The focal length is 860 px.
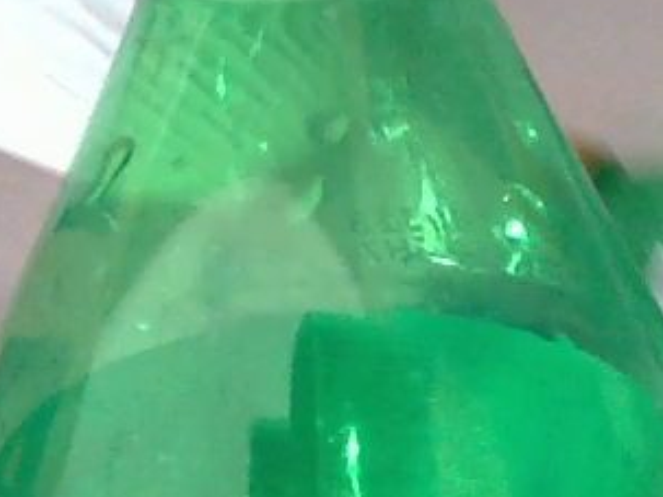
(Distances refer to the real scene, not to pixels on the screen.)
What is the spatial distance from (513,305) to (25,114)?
269 millimetres

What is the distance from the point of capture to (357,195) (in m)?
0.06

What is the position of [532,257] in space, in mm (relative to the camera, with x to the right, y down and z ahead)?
(15, 1, 64)

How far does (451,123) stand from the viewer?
6.6 centimetres

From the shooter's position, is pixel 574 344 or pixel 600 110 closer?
pixel 574 344

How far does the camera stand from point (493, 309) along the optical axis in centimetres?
6.1

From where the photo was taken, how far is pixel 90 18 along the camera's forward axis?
0.26 m

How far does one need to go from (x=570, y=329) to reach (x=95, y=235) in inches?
1.43

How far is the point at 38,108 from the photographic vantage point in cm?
29.4

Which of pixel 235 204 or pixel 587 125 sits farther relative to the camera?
pixel 587 125

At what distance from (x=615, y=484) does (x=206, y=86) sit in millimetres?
42

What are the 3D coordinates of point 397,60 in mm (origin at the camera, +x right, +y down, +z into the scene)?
(5, -14, 66)

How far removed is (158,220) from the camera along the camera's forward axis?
0.06 metres

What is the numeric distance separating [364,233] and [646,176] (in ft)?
0.84

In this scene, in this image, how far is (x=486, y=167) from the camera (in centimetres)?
6.6

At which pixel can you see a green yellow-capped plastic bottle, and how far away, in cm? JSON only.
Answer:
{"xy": [338, 327], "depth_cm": 5.8}

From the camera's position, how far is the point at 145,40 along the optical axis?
70mm

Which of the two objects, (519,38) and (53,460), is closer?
(53,460)
